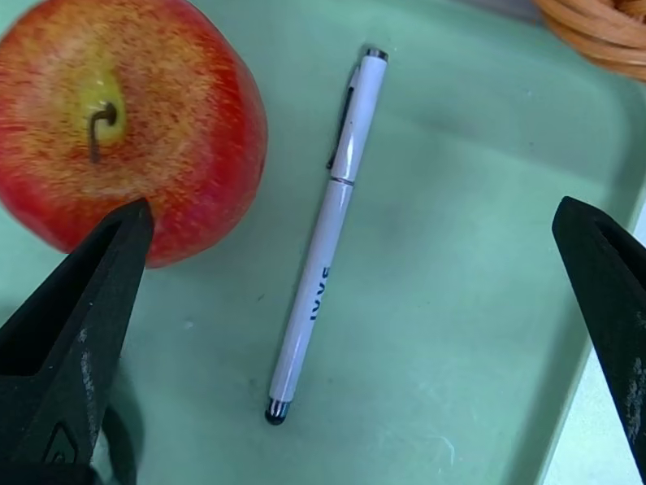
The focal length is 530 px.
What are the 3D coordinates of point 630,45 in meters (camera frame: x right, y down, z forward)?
(0.096, -0.062, 0.168)

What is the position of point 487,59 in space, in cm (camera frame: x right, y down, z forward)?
(6.3, -7.0, 20.4)

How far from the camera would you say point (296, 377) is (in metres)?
0.200

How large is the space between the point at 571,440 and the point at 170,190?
0.181 metres

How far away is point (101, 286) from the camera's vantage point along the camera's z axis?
0.094 meters

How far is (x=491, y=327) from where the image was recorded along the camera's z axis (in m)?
0.207

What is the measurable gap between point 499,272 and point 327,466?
0.101m

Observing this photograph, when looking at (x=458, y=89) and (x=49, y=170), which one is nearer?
(x=49, y=170)

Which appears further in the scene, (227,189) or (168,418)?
(168,418)

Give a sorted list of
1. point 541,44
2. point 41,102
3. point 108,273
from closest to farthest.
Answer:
1. point 108,273
2. point 41,102
3. point 541,44

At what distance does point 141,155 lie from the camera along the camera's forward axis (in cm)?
13.4

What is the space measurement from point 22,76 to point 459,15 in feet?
0.504

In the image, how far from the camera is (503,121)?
206mm

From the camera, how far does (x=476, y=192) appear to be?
0.206m

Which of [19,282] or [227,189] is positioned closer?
[227,189]

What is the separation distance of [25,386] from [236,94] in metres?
0.093

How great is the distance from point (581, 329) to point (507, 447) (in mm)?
54

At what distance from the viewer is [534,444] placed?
8.09 inches

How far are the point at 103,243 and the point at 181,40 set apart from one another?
5.9 centimetres

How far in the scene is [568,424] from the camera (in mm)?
210

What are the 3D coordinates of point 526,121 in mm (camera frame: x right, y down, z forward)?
(78, -46, 206)

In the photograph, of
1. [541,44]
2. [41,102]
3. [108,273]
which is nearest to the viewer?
[108,273]

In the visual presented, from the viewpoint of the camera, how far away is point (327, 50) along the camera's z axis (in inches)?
8.05
